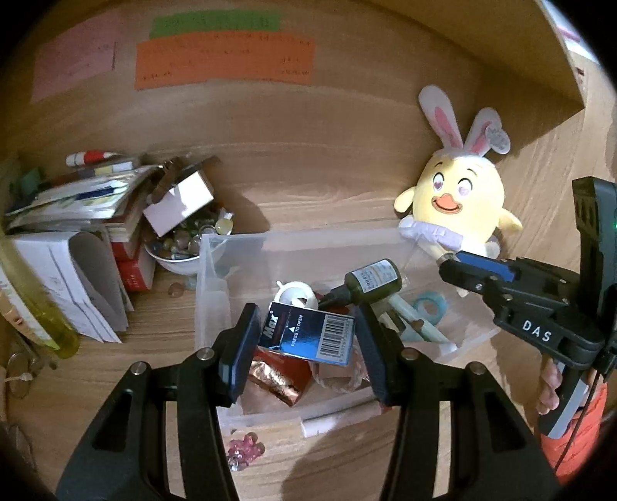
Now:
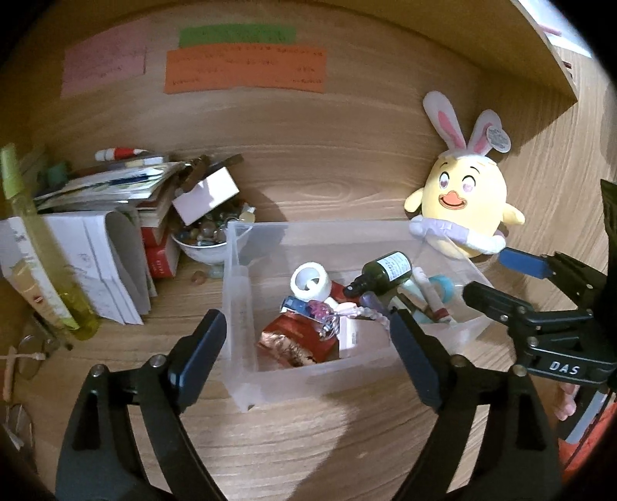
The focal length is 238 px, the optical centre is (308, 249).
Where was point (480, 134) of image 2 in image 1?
[478, 133]
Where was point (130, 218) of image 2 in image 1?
[98, 234]
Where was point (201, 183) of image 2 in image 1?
[172, 191]
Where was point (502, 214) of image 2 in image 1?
[498, 220]
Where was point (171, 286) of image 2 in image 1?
[147, 299]
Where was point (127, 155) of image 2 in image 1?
[97, 160]
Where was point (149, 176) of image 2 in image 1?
[114, 189]
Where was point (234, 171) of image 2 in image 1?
[211, 172]
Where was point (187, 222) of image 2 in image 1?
[160, 234]
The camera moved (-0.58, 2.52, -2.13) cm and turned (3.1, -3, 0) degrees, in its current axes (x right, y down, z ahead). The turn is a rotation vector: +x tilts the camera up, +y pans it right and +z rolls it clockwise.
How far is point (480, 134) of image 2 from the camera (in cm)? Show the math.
Same point in image 1: (478, 133)
Lens distortion: too large to triangulate
Depth by eye ≈ 29.2 cm
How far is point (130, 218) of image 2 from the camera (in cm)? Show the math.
Same point in image 1: (98, 234)
Lens distortion: too large to triangulate
Depth by eye ≈ 17.9 cm
